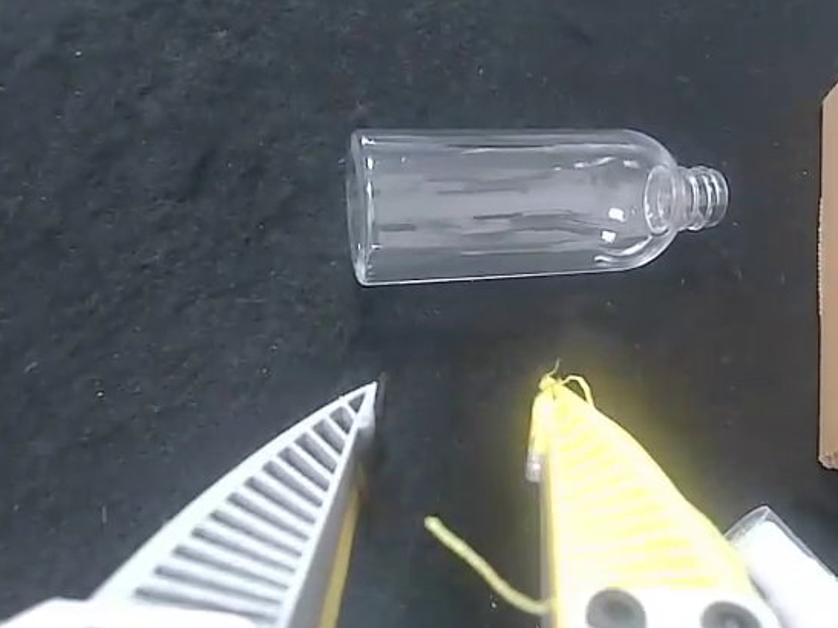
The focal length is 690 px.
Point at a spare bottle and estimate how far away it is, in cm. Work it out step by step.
Pixel: (504, 207)
Edges: (537, 130), (537, 276)
Span in the image = 276 - 130 = 146 px
Actual span ≈ 4.5 cm
Depth = focal length · actual span / span in the image = 690 · 4.5 / 146 = 21.3 cm
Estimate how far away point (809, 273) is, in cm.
24.0
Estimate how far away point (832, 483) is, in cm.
20.7
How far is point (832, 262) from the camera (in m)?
0.24
